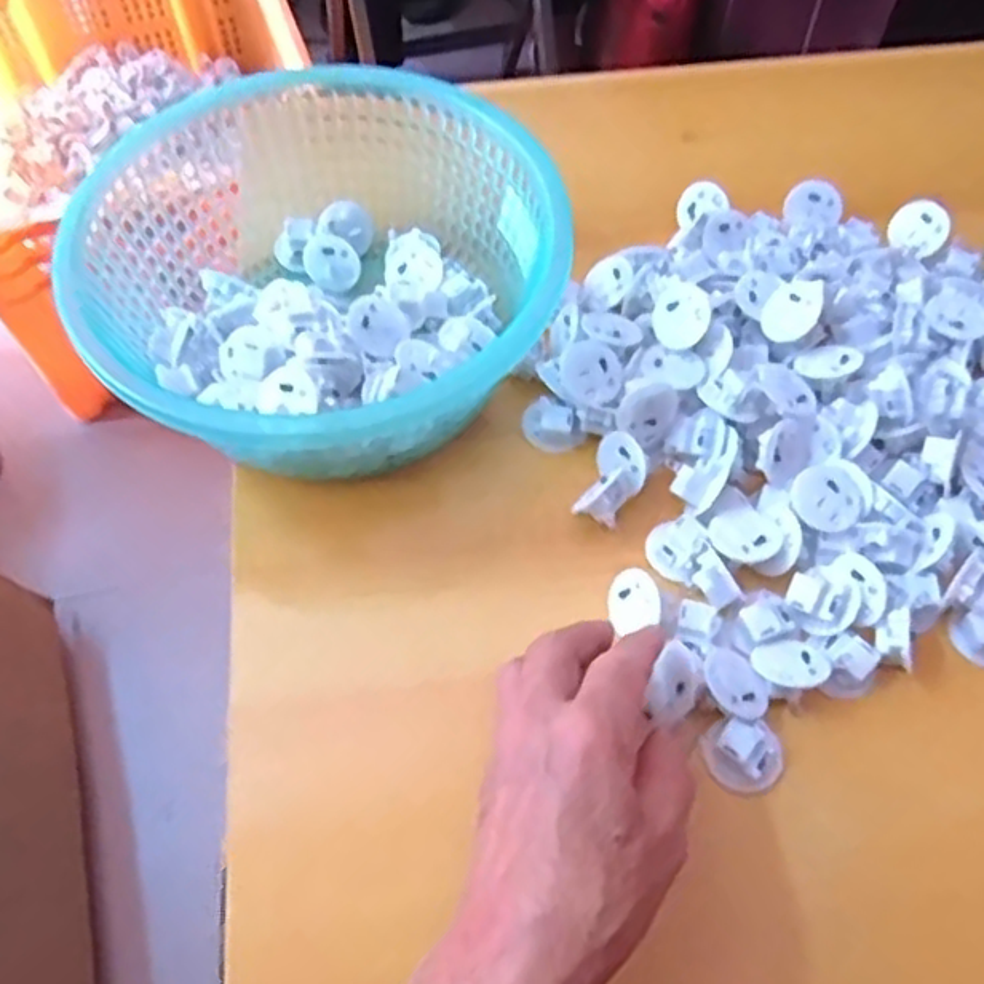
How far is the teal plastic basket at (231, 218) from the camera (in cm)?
48.3
